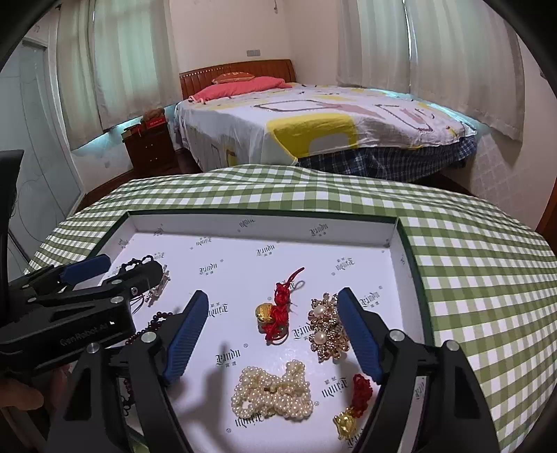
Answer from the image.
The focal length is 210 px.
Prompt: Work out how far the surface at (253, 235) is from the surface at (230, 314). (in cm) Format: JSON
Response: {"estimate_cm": 9.0}

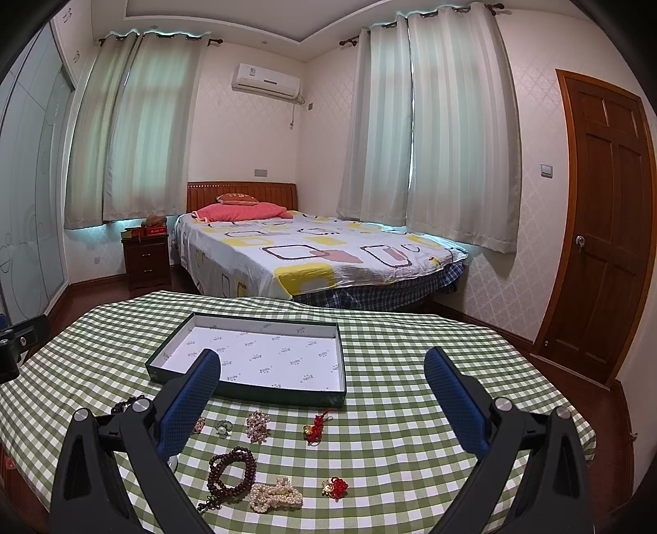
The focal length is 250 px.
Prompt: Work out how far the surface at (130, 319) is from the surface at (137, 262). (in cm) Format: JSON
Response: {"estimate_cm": 173.9}

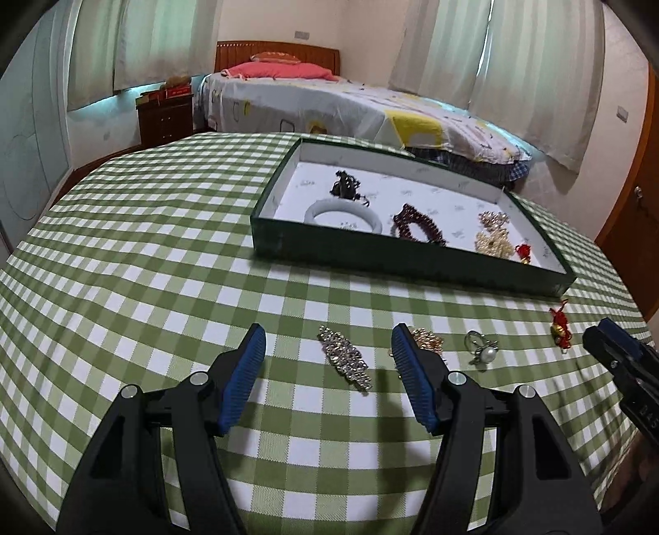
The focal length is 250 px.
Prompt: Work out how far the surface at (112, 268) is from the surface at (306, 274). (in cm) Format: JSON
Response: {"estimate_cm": 16.4}

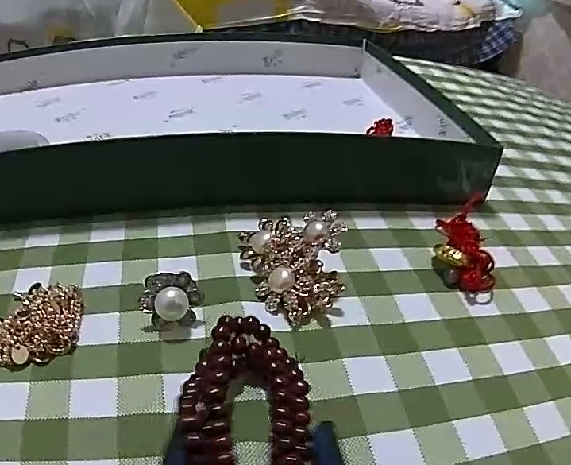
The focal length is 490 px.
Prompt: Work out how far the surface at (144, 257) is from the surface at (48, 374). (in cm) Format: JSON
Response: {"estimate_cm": 6.3}

